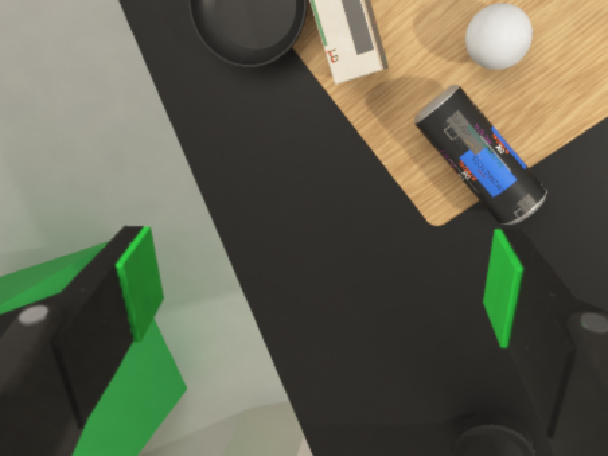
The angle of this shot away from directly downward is 25 degrees.
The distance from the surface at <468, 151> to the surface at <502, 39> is 96 mm.
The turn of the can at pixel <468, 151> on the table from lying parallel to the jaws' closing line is 48 degrees.
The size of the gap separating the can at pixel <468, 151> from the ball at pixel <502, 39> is 24 mm.
